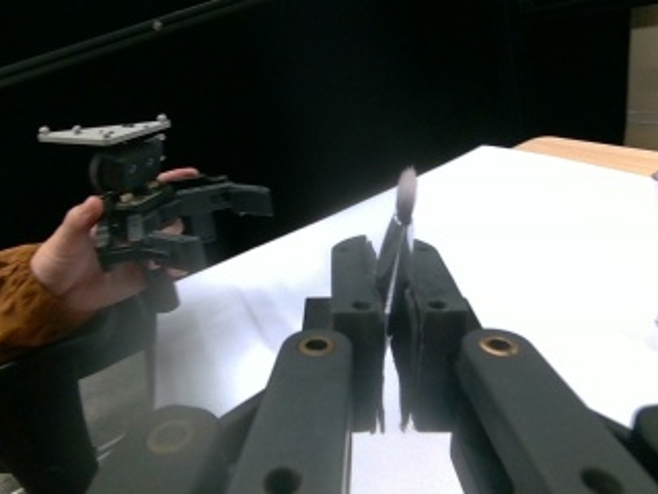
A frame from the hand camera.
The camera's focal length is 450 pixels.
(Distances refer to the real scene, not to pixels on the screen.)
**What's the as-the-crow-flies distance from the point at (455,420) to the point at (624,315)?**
roughly 269 mm

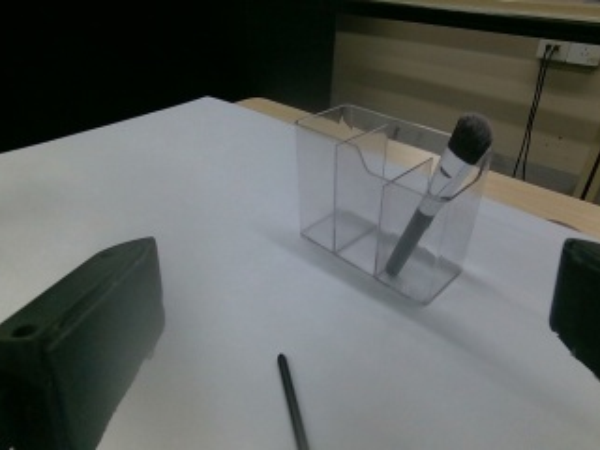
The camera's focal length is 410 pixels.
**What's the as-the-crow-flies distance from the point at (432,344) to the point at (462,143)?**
roughly 125 mm

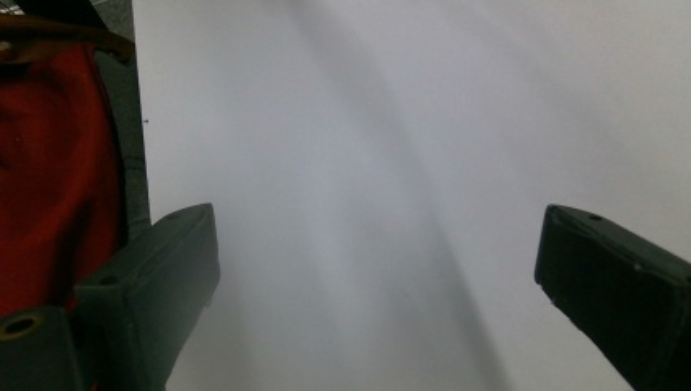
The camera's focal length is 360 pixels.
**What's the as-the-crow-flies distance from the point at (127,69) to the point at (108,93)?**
roughly 25 mm

